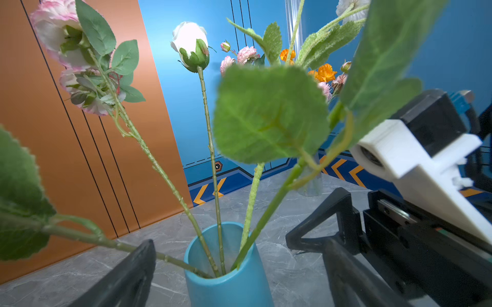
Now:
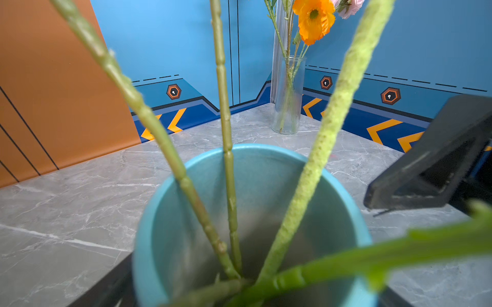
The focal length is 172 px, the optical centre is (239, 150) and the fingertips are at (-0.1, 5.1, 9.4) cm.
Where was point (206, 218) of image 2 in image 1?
[209, 253]
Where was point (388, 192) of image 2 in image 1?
[297, 240]
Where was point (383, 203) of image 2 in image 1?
[296, 246]
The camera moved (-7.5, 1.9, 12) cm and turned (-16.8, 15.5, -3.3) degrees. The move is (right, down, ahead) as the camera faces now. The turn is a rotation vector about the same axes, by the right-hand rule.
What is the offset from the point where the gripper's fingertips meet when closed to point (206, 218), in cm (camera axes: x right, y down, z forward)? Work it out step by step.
Match in image 1: (209, 253)
Lens distortion: small
Without the rotation = (209, 253) rotated by (16.8, -15.5, 3.3) degrees = (160, 196)
Parallax in x = 160 - 206 = -46 px
Pixels from centre = 160 - 239 = -79 px
Depth = (focal length * move right - pixels from centre * move ahead) / parallax = (172 * (-7.5) - (-79) * 12) / (-46) = (-1290 - (-948)) / (-46) = -342 / (-46) = 7.4 cm
Right of the camera ≈ -1.4 cm
Down from the camera ≈ 2.7 cm
Offset = (right, down, depth) - fingertips = (-1.4, 2.7, 7.4) - (-0.1, 5.1, 9.4) = (-1.3, -2.4, -2.0) cm
Between the fingers? no
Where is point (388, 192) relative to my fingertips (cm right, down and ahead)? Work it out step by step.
Match in image 1: (297, 240)
Lens distortion: small
Without the rotation = (297, 240) rotated by (16.8, -15.5, 3.3) degrees = (242, 182)
Parallax in x = 242 - 388 = -146 px
Pixels from centre = 242 - 239 = 3 px
Depth = (focal length * move right - pixels from centre * move ahead) / parallax = (172 * (-7.5) - 3 * 12) / (-146) = (-1290 - 36) / (-146) = -1326 / (-146) = 9.1 cm
Right of the camera = (x - centre x) * depth / focal length = (388 - 239) * 9.1 / 172 = 7.9 cm
Down from the camera = (y - centre y) * depth / focal length = (192 - 150) * 9.1 / 172 = 2.2 cm
Offset = (right, down, depth) - fingertips = (7.9, 2.2, 9.1) - (-0.1, 5.1, 9.4) = (8.0, -2.9, -0.3) cm
Between the fingers? no
